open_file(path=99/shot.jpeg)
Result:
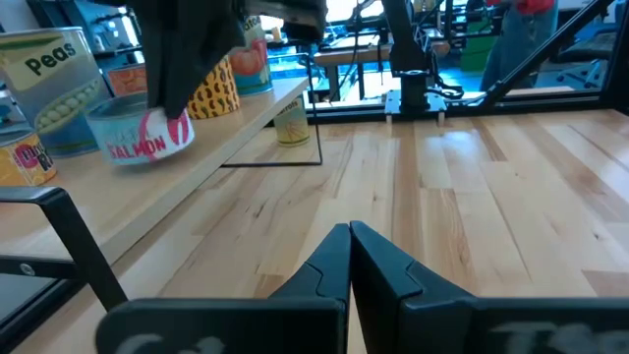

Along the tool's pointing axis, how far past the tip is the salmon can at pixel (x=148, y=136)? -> 102 millimeters
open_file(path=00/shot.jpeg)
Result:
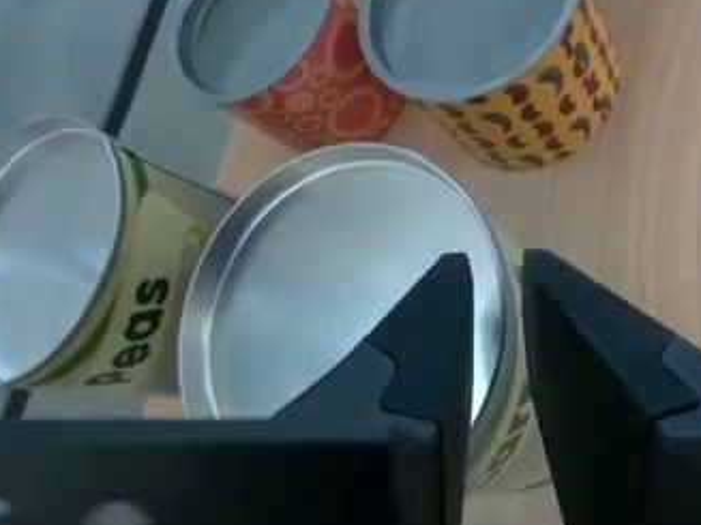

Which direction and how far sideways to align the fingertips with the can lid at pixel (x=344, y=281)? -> 27 millimeters to the left
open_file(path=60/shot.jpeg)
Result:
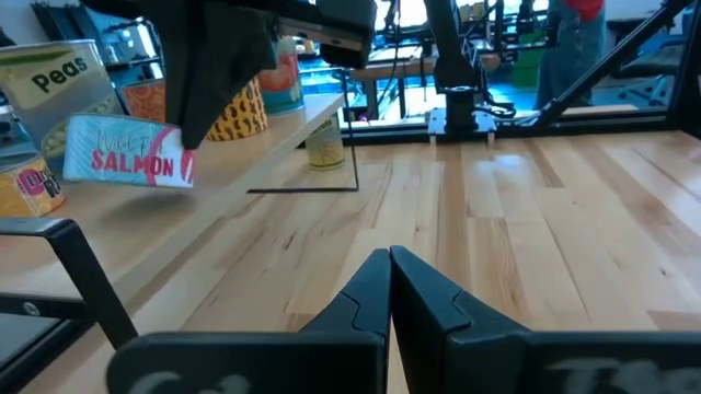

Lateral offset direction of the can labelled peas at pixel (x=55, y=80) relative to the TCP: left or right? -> left
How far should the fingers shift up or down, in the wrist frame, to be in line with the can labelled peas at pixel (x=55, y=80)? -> 51 millimeters up
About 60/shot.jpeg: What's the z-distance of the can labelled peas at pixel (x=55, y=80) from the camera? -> 246 millimeters
